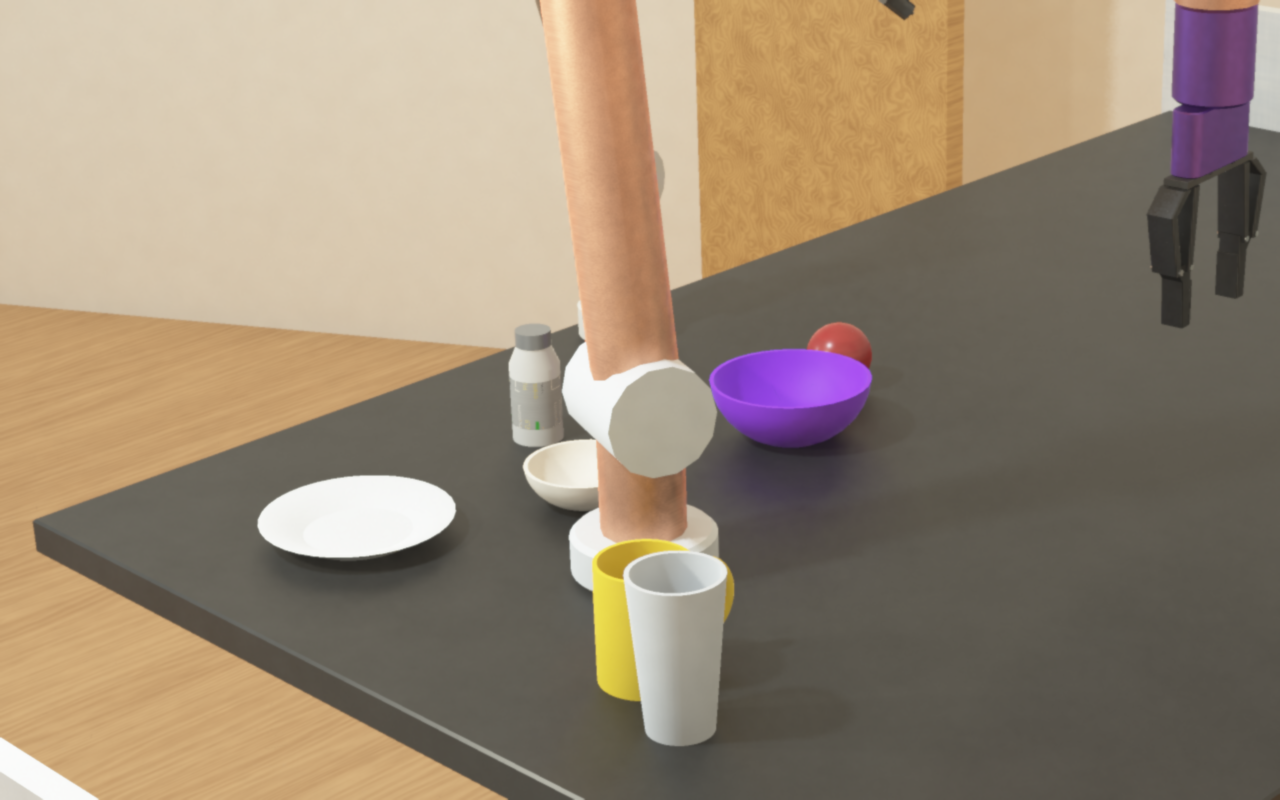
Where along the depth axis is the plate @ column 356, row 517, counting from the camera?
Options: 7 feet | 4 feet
7 feet
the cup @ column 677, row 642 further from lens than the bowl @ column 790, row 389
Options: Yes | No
No
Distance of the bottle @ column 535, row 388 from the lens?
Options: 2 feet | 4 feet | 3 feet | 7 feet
7 feet
